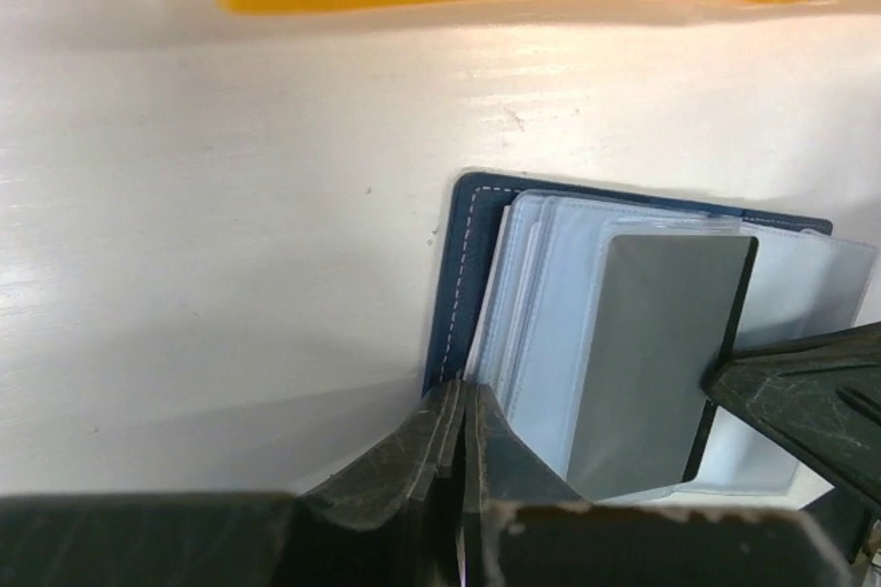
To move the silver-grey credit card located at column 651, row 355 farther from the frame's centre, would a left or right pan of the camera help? Left
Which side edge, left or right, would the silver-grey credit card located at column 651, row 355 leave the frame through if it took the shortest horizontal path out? Right
